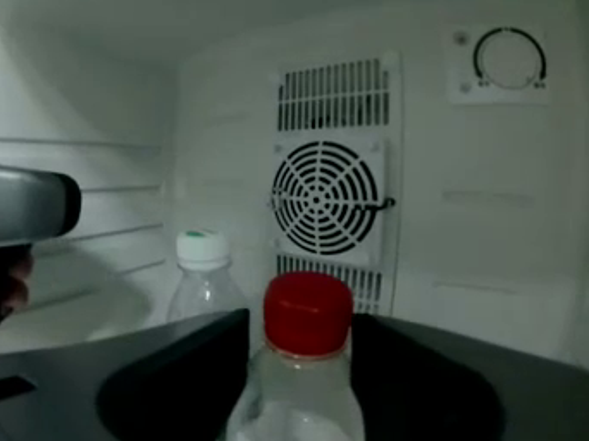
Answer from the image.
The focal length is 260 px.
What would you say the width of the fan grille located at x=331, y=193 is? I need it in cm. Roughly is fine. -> 8 centimetres
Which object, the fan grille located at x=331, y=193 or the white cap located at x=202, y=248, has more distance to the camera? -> the fan grille
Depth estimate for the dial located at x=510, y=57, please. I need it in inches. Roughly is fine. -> 5 inches
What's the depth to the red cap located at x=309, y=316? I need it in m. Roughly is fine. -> 0.07 metres
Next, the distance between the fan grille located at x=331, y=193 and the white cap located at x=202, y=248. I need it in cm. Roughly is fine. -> 9 centimetres
